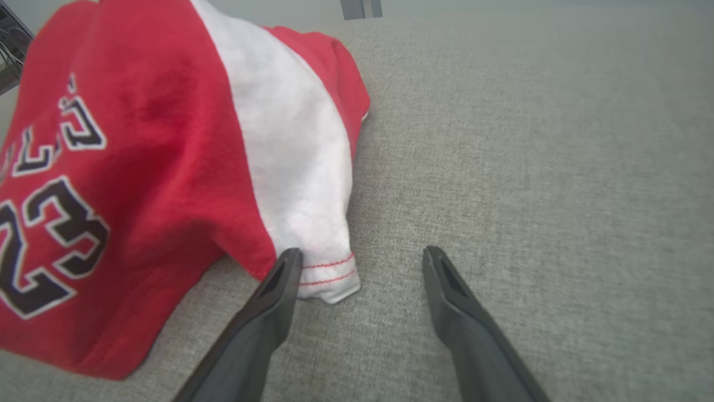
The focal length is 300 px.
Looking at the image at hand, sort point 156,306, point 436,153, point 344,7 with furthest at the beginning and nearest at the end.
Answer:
point 344,7, point 436,153, point 156,306

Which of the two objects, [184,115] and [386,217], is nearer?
[184,115]

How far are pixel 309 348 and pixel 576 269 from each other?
88 mm

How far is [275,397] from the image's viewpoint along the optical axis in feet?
0.281

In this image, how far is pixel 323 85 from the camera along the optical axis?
0.384ft

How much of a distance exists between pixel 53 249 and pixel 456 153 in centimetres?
13.8

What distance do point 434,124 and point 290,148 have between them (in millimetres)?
79

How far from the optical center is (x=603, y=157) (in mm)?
117

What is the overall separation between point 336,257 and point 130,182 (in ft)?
0.199

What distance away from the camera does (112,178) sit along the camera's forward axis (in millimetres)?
77

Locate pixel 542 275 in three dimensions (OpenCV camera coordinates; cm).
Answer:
(5.8, 2.3, 9.1)

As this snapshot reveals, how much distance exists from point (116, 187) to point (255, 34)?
64 millimetres

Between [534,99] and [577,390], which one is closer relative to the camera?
[577,390]

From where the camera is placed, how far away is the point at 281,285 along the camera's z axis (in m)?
0.083

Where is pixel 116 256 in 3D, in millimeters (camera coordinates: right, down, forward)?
(-72, 16, 86)

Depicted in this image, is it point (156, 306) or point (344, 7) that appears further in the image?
point (344, 7)

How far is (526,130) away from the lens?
0.134 metres

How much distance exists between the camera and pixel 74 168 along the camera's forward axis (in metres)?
0.073

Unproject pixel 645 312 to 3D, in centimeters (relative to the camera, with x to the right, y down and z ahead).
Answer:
(8.3, 3.2, 8.0)

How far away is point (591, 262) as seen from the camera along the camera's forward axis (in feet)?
0.298

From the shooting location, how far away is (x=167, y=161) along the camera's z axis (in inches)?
3.25

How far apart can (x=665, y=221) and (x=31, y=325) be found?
19.5cm

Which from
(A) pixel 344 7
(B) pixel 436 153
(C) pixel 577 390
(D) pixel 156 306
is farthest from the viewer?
(A) pixel 344 7
